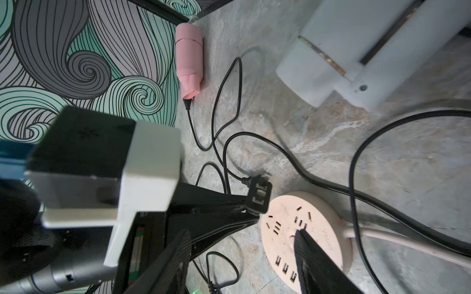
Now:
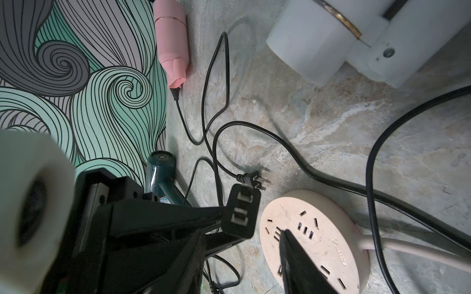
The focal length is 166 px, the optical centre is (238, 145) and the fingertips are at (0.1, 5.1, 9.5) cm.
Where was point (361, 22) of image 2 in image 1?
[345, 65]
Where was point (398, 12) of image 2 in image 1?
[370, 61]
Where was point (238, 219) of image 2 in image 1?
[257, 200]
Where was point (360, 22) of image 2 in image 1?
[344, 65]
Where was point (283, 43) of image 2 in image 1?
[288, 75]
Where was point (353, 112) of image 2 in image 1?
[341, 129]
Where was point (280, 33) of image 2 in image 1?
[287, 68]
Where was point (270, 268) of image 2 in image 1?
[270, 260]
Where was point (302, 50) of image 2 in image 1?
[302, 80]
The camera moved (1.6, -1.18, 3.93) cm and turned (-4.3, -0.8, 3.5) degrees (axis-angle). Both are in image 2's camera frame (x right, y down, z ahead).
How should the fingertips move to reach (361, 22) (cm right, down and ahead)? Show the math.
In image 1: (345, 65)
Lens distortion: small
With the camera's turn undone = (345, 65) rotated by (4.3, 0.8, -3.5) degrees = (347, 41)
Disparity in y = 41 − 22 = 19 px
Pixels from centre = 41 − 145 = -104 px
Depth = (focal length × move down − pixels from centre × move ahead) ÷ disparity = (166 × (-1.18) − (-104) × 3.93) ÷ 19 = (-195.88 − (-408.72)) ÷ 19 = 212.84 ÷ 19 = 11.2 cm
Right of the camera ≈ 8.3 cm
Down from the camera ≈ -7.8 cm
From the fingertips = (right, down, depth) − fingertips = (8.3, -7.8, 11.2) − (0.1, 5.1, 9.5) = (8.2, -12.9, 1.7) cm
Would the fingertips close on that exact spot? no
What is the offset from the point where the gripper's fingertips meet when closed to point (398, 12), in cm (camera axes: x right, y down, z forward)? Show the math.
In image 1: (370, 61)
Lens distortion: small
With the camera's turn undone = (370, 61) rotated by (4.3, 0.8, -3.5) degrees = (374, 35)
Disparity in x = 374 − 398 = -24 px
Pixels from centre = 374 − 238 = 136 px
Depth = (focal length × move right − pixels from centre × move ahead) ÷ disparity = (166 × 1.6 − 136 × 3.93) ÷ (-24) = (265.6 − 534.48) ÷ (-24) = -268.88 ÷ (-24) = 11.2 cm
Right of the camera ≈ 10.8 cm
Down from the camera ≈ -8.4 cm
From the fingertips = (right, down, depth) − fingertips = (10.8, -8.4, 11.2) − (0.1, 5.1, 9.5) = (10.7, -13.5, 1.7) cm
Would the fingertips close on that exact spot? no
